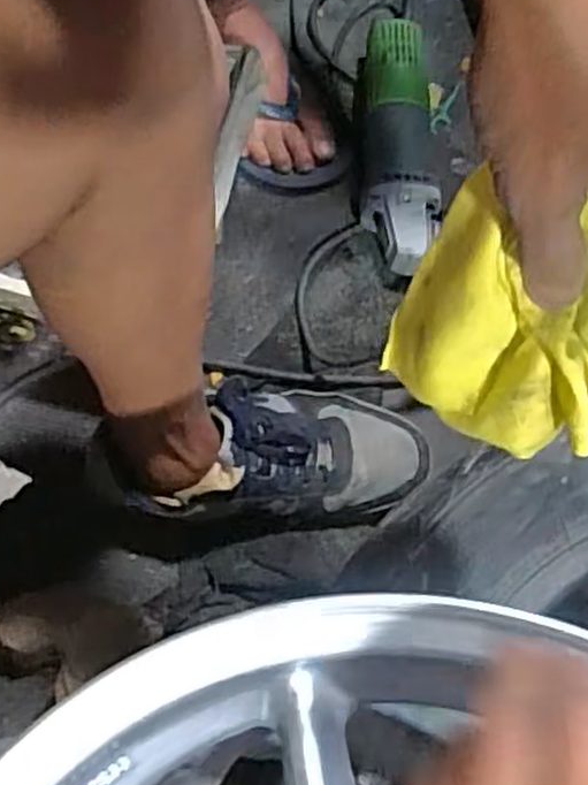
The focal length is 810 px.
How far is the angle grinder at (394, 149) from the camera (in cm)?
74.4
